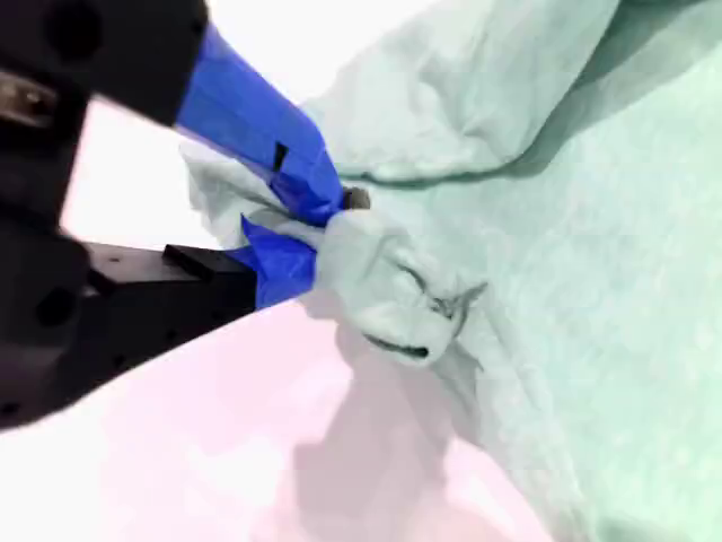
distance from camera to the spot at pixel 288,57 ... 27 cm
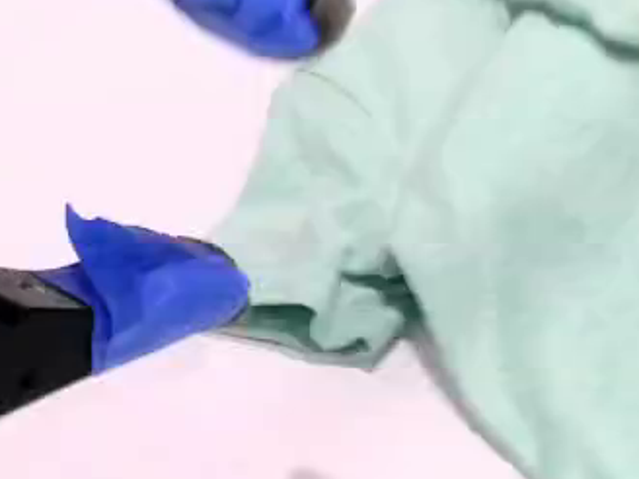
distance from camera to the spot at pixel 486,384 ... 18 cm
